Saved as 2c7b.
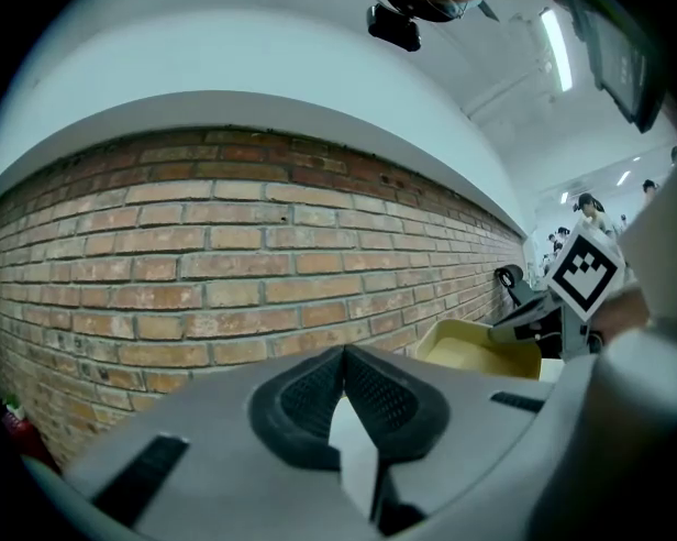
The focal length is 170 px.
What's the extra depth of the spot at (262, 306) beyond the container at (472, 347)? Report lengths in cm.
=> 10.6
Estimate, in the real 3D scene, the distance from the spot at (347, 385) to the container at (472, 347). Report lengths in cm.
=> 24.0
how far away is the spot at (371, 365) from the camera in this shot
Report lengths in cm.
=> 8.1
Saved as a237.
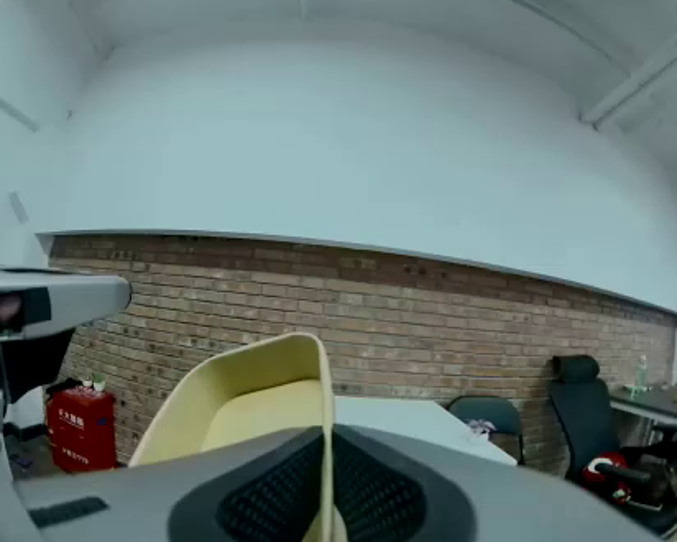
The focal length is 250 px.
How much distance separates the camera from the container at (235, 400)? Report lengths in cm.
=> 16.3
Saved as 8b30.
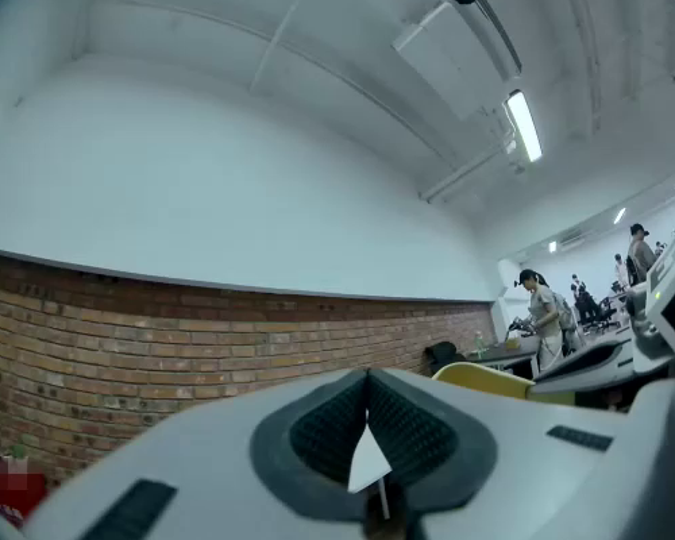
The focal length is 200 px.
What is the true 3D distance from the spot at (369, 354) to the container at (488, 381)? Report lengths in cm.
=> 119.9
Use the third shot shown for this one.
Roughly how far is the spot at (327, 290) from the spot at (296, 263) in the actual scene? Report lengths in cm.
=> 22.1
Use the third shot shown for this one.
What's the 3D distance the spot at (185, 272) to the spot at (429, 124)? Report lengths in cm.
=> 262.0
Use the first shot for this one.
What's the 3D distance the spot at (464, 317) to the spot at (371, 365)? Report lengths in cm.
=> 78.5
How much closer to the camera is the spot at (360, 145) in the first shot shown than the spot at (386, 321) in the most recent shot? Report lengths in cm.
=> 103.1
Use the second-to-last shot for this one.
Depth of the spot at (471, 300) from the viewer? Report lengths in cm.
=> 115.8
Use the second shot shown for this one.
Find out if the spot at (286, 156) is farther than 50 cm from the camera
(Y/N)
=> Y
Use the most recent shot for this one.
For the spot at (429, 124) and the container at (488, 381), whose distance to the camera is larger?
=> spot at (429, 124)
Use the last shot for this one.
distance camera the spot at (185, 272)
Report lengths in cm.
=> 75.9
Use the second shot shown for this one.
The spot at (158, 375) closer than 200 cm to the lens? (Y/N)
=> Y
